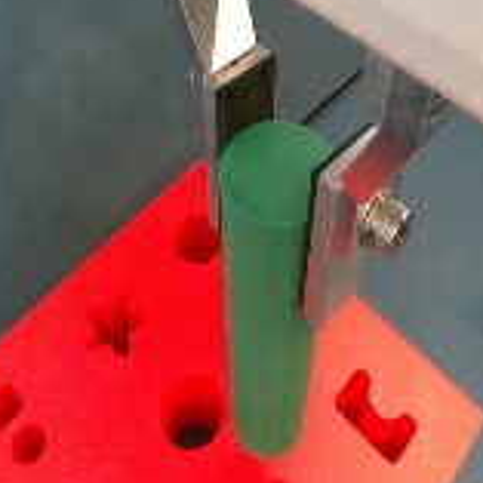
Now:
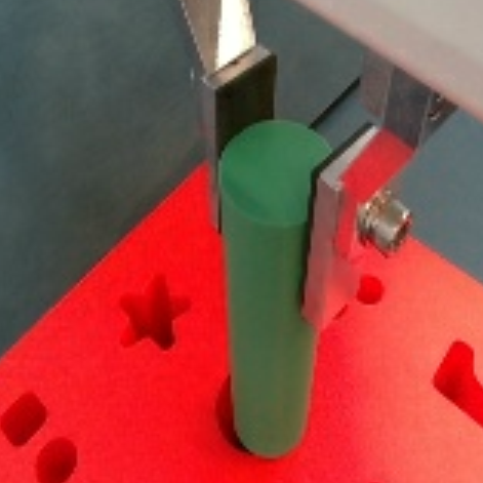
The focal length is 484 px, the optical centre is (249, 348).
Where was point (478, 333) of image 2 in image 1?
[377, 365]
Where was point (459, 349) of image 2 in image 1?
[360, 377]
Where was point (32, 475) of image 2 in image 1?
[8, 453]
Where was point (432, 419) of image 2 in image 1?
[330, 433]
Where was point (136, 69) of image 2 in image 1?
[111, 101]
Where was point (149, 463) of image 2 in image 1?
[103, 450]
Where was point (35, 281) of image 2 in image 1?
[16, 284]
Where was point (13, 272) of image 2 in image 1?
out of view
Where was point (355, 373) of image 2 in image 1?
hidden
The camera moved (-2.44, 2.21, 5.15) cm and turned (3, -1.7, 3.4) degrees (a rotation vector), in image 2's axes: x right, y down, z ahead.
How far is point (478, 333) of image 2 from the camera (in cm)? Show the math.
In image 1: (377, 365)
Lens distortion: small
Corrected for the turn = (377, 365) rotated by (-3, 1.7, -3.4) degrees = (394, 383)
Shift in x = 394 - 478 = -84 px
Pixels from centre = 394 - 249 = 145 px
Depth = (focal length * move right - pixels from centre * move ahead) / shift = (484 * (-2.44) - 145 * 5.15) / (-84) = (-1180.96 - 746.75) / (-84) = -1927.71 / (-84) = 22.9 cm
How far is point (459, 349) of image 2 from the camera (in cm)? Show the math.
In image 1: (360, 377)
Lens distortion: small, but non-square pixels can throw off triangulation
Depth by eye: about 22.7 cm
